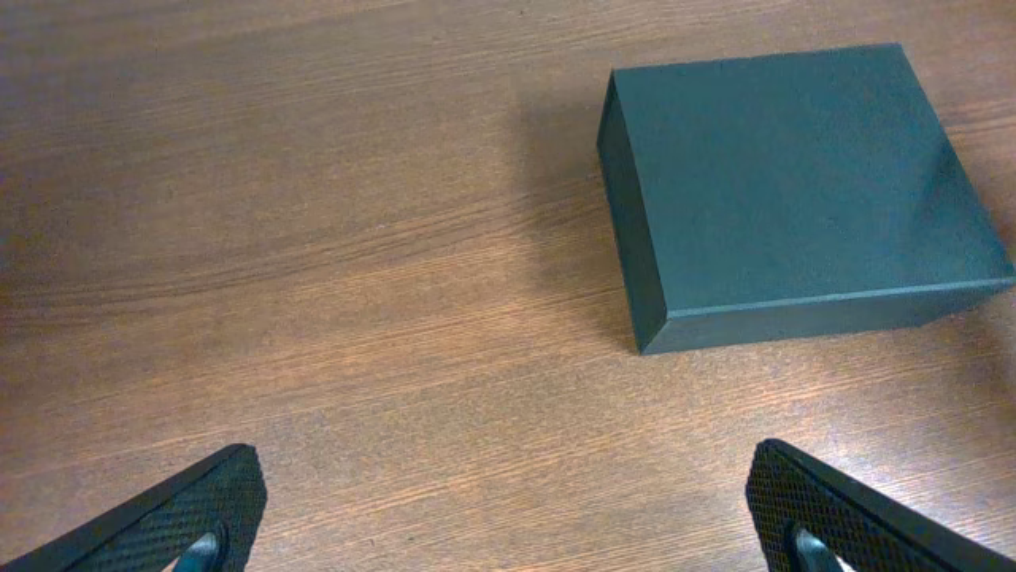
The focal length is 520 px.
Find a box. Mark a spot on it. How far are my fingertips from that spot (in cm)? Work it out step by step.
Where the fingertips would meet: at (504, 469), depth ≈ 9.5 cm
Box: at (802, 224), depth ≈ 30.4 cm
Ahead = object depth - fingertip depth = 30.4 - 9.5 = 20.9 cm
Right of the fingertips ≈ 17.5 cm
Down from the fingertips ≈ -7.1 cm
Straight-line distance = sqrt(ahead^2 + right^2 + down^2) = sqrt(20.9^2 + 17.5^2 + (-7.1)^2) = 28.2 cm
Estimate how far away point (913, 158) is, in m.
0.320
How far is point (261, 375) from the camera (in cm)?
36.3
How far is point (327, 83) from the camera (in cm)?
46.3
